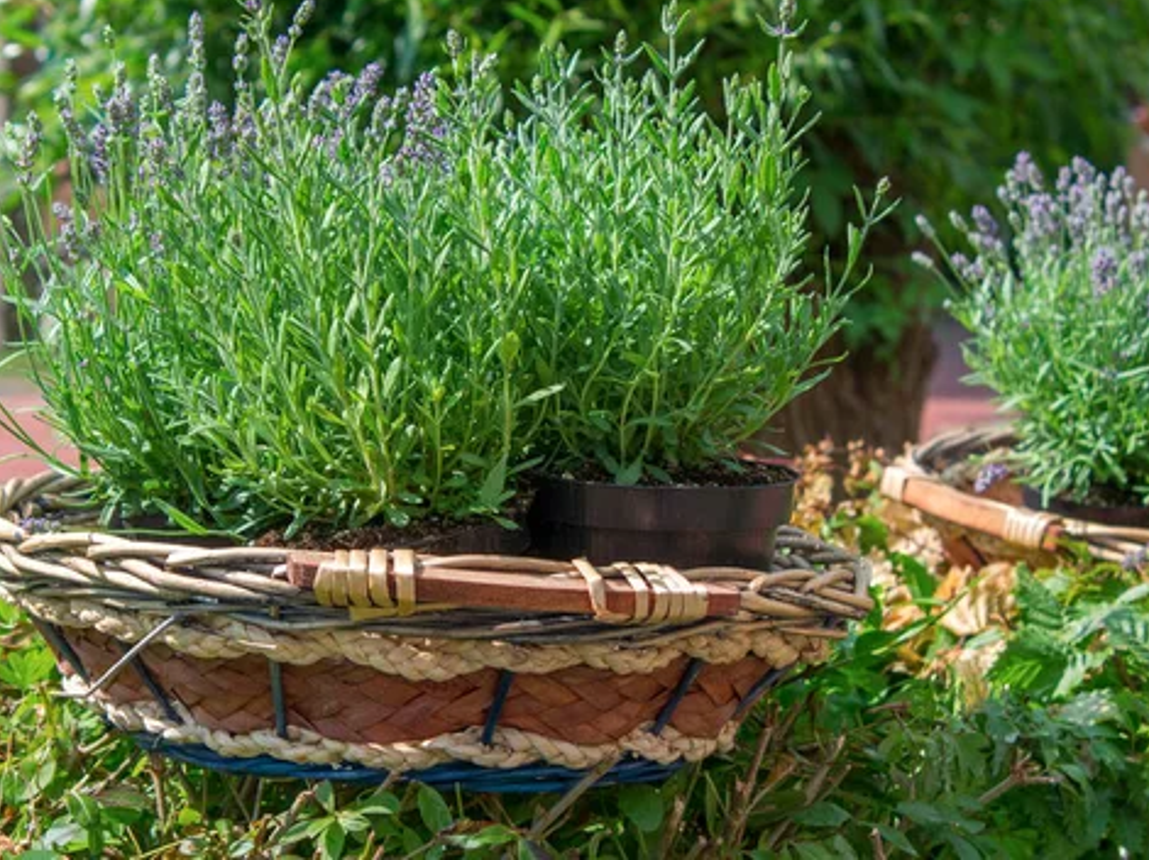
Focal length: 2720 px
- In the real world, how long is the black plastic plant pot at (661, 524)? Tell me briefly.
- The object referred to as the black plastic plant pot at (661, 524) is roughly 0.4ft long.
